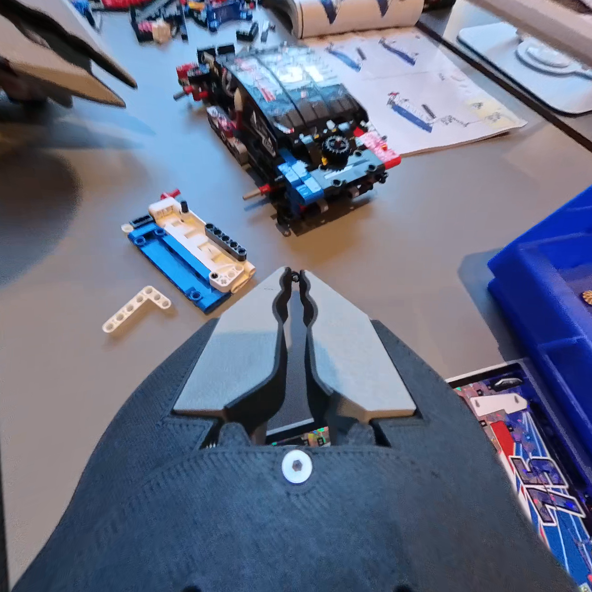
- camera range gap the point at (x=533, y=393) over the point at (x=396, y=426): 11cm
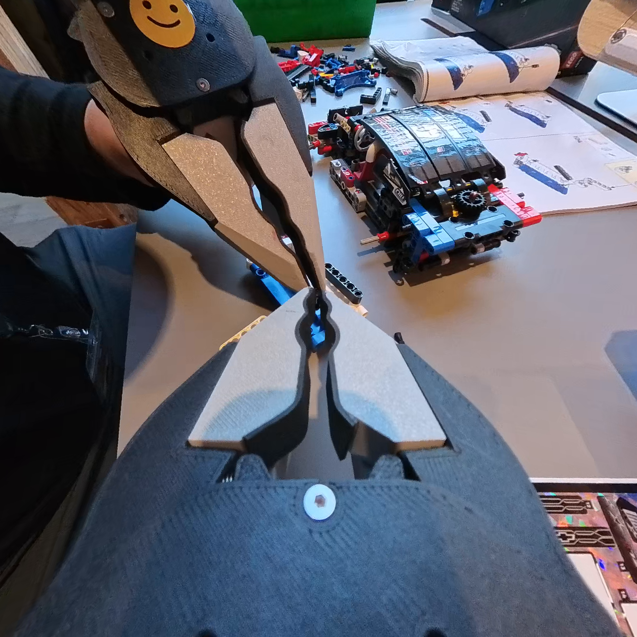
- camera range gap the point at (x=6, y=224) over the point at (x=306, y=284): 109cm
